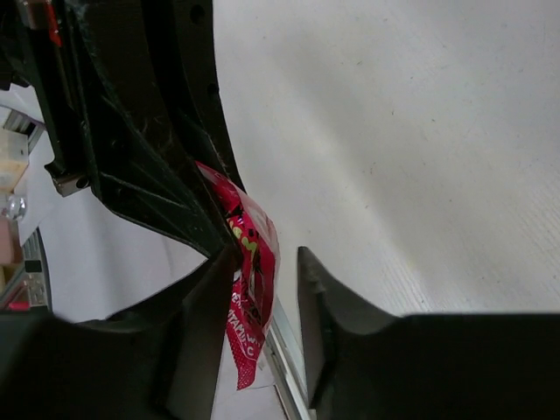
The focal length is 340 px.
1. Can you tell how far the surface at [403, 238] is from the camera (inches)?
It's roughly 11.8 inches from the lens.
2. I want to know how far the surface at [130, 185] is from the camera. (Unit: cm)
I'd estimate 16.6 centimeters.
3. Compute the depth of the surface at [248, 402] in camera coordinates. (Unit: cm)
It's roughly 37.9 centimeters from the lens.
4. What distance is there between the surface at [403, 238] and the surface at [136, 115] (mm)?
About 241 millimeters, straight-line.
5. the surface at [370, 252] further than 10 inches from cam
yes
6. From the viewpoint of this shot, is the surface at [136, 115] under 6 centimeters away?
no
